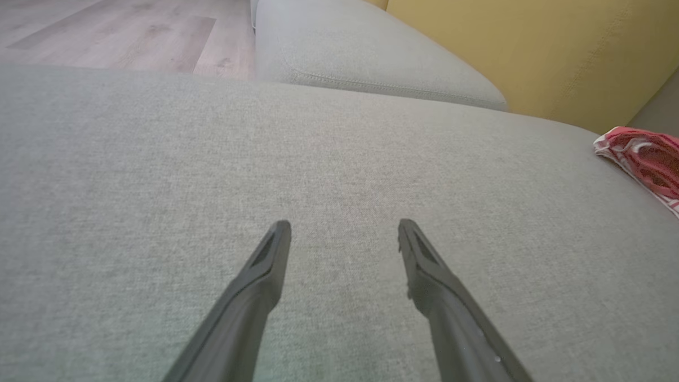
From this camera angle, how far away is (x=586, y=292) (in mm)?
163

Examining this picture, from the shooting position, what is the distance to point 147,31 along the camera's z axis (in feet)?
4.759

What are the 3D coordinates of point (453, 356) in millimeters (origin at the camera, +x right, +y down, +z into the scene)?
(26, 37, 59)

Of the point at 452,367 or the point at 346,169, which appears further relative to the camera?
the point at 346,169

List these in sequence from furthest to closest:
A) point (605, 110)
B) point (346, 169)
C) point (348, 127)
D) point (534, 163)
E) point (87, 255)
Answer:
point (605, 110)
point (534, 163)
point (348, 127)
point (346, 169)
point (87, 255)

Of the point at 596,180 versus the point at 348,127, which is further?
the point at 596,180

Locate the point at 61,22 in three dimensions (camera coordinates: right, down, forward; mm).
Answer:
(-1404, -855, 1354)

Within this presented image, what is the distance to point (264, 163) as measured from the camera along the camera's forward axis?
0.188 metres

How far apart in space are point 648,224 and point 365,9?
1091 millimetres

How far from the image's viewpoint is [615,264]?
188mm

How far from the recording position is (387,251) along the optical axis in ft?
0.504

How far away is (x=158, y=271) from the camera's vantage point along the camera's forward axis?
4.74 inches

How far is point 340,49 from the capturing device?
22.07 inches

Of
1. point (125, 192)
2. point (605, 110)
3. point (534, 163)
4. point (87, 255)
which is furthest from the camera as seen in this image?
point (605, 110)

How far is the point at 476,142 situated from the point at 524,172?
0.055 m

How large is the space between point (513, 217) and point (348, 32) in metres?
0.598

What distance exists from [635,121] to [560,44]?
31.6cm

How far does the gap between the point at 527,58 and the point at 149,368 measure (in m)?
0.856

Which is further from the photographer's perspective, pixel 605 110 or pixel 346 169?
pixel 605 110

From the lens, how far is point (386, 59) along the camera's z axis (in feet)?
1.886

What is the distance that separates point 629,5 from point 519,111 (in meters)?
0.263

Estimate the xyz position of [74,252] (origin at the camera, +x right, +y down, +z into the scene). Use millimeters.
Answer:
(-119, 28, 119)

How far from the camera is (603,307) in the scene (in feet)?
0.518
